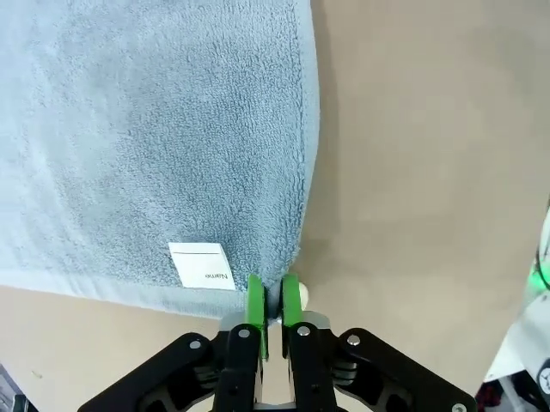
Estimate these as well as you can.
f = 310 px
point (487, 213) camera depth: 15.6 cm.
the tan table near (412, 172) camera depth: 15.1 cm.
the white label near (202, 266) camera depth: 18.0 cm.
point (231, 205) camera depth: 16.5 cm.
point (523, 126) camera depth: 13.4 cm.
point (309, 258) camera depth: 17.4 cm.
